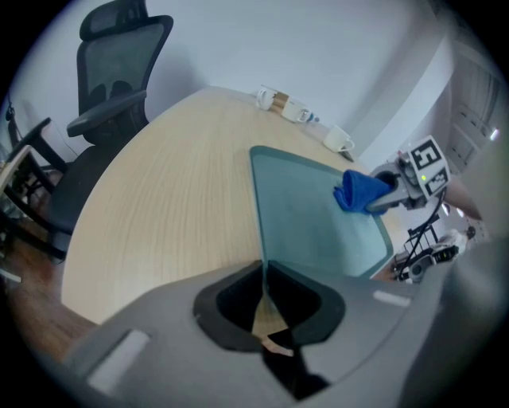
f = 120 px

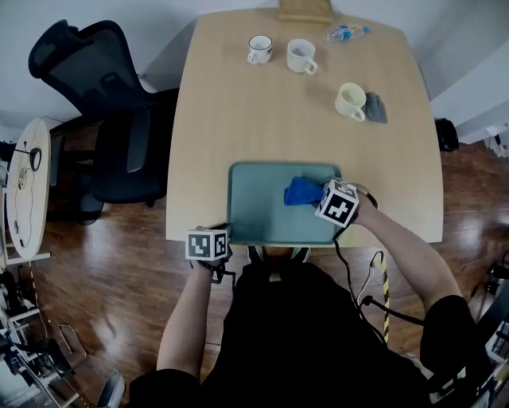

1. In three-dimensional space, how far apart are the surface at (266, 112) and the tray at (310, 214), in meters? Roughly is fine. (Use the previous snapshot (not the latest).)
Just about 0.47 meters.
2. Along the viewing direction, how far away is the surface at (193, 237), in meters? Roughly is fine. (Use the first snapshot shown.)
Looks like 0.10 meters.
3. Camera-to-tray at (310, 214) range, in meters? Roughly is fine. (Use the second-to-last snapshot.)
Around 0.16 meters.
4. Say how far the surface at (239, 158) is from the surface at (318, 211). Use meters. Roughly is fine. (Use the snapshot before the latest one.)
Somewhere around 0.15 meters.
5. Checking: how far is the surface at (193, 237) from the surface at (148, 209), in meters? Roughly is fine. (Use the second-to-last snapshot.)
Looks like 0.06 meters.
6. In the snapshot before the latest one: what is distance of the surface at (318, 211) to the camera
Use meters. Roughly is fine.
About 0.17 meters from the camera.
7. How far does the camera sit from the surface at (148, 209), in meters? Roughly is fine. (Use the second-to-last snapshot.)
0.09 meters from the camera.
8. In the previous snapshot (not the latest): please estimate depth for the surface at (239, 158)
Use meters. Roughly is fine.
The depth is 0.18 meters.
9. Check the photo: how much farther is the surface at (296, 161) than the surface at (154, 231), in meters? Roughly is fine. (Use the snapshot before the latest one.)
That's about 0.15 meters.
